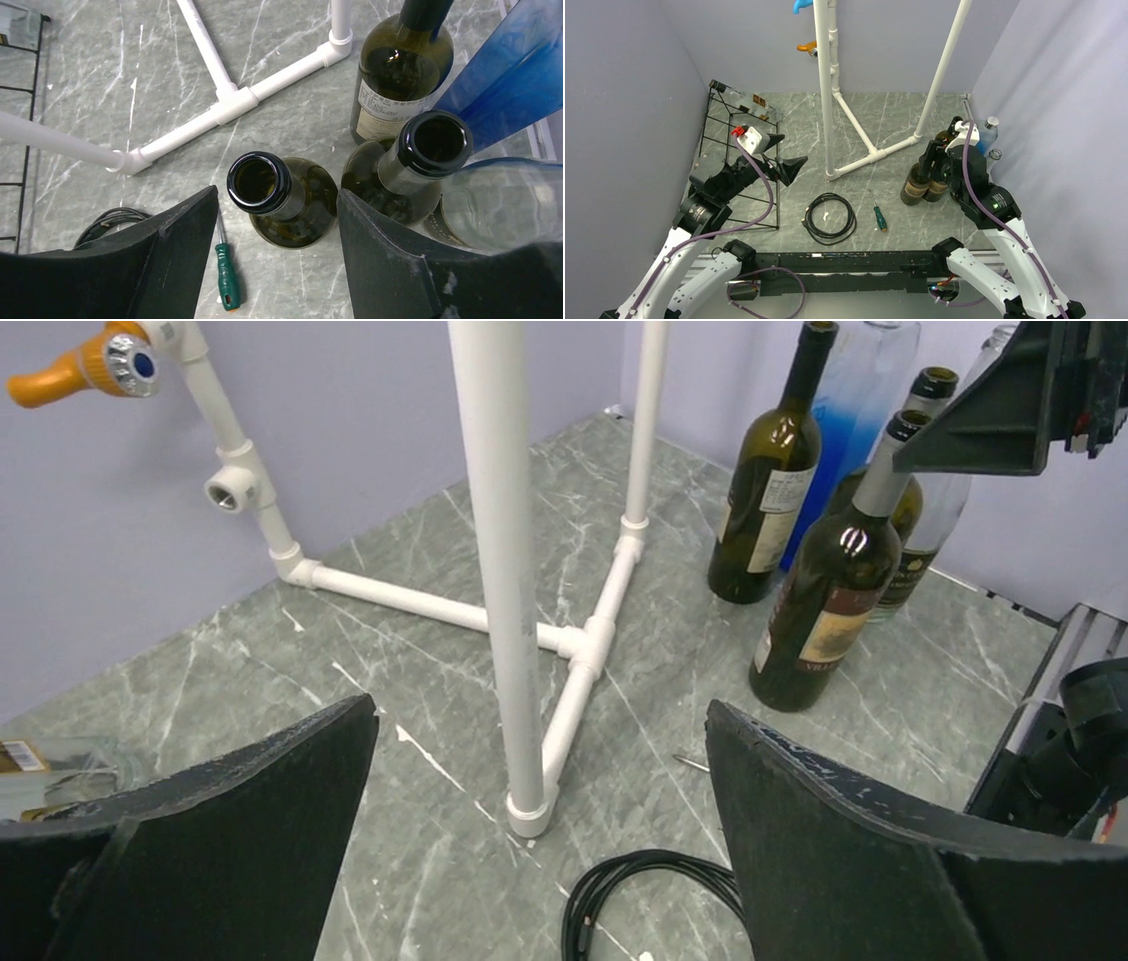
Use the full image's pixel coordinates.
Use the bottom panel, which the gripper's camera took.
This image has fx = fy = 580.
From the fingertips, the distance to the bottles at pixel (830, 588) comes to 37 cm.
